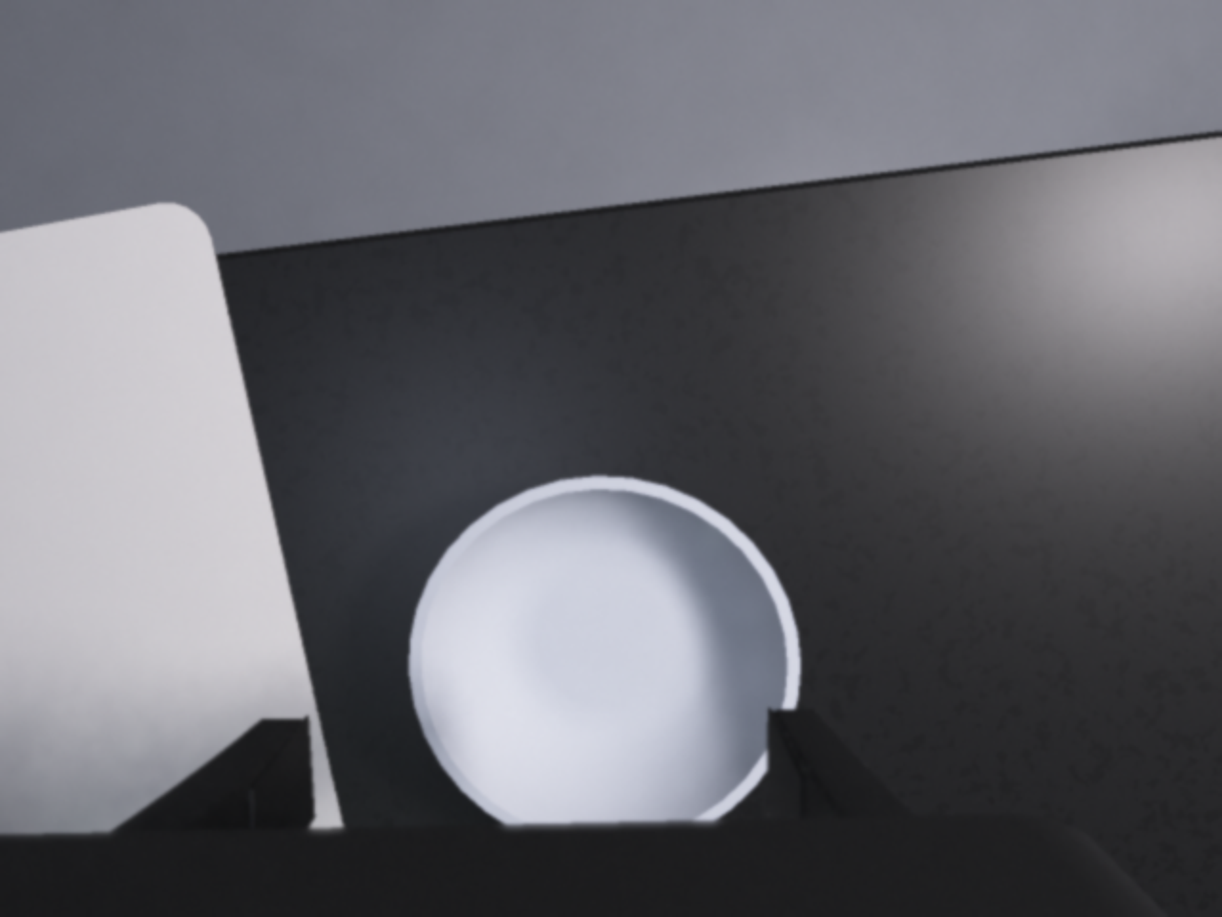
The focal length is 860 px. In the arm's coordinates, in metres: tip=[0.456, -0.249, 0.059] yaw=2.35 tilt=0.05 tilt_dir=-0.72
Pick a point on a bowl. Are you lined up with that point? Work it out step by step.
Bowl: pixel (602, 656)
Where the gripper would land: (580, 590)
Gap right in the picture: about 0.006 m
Gap up in the picture: about -0.018 m
Picture right, in the arm's axes = (cos(yaw), sin(yaw)) = (cos(2.35), sin(2.35)) = (-0.703, 0.711)
Picture up, in the arm's axes = (-sin(yaw), cos(yaw)) = (-0.711, -0.703)
Move = gap right * picture right + gap up * picture up = 0.006 * (-0.703, 0.711) + (-0.018) * (-0.711, -0.703) = (0.009, 0.017) m
Goal = tip + move = (0.456, -0.249) + (0.009, 0.017) = (0.465, -0.232) m
Distance to move = sqrt(0.009^2 + 0.017^2) = 0.019 m
Lined up (within 0.02 m)? 0.019 < 0.02, so yes
